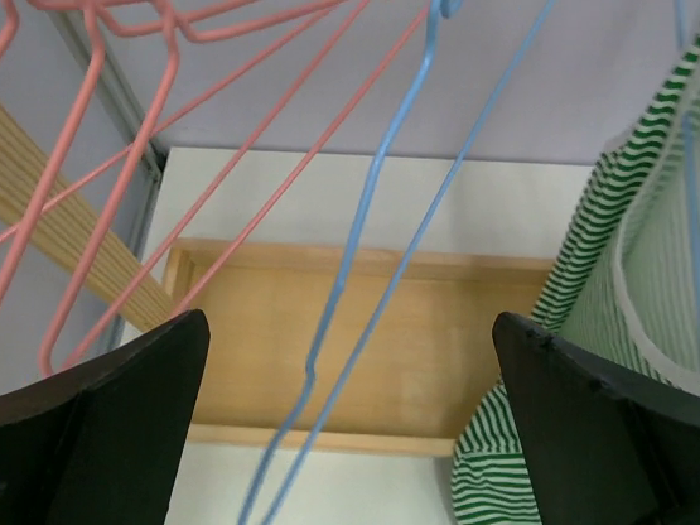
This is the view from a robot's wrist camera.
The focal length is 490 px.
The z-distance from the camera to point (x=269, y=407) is 577 mm.
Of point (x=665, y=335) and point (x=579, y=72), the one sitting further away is point (x=579, y=72).
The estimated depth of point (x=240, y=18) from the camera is 541 mm.
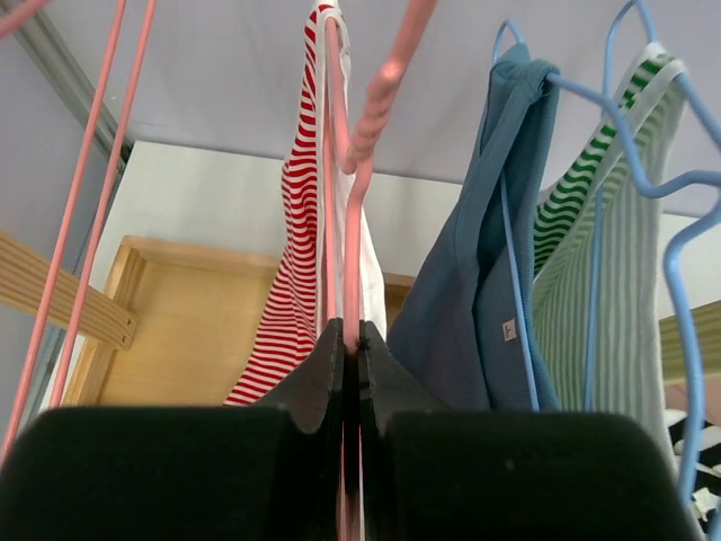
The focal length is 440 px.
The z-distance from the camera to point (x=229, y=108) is 596 mm.
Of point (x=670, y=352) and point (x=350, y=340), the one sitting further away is point (x=670, y=352).
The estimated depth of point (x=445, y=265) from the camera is 332 mm.
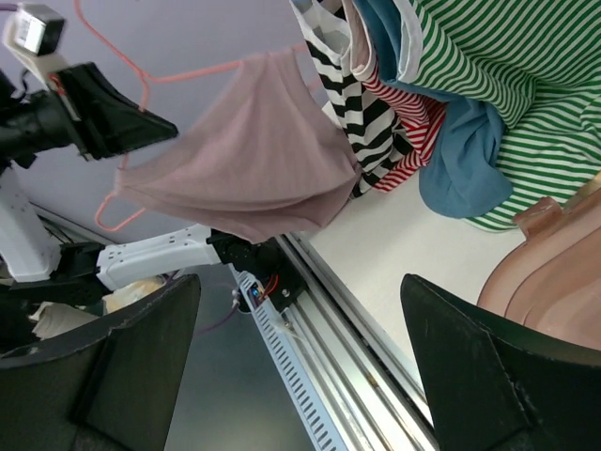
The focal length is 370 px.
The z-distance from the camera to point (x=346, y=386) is 489 mm.
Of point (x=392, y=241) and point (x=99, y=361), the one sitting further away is point (x=392, y=241).
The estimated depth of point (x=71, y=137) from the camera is 401 mm.
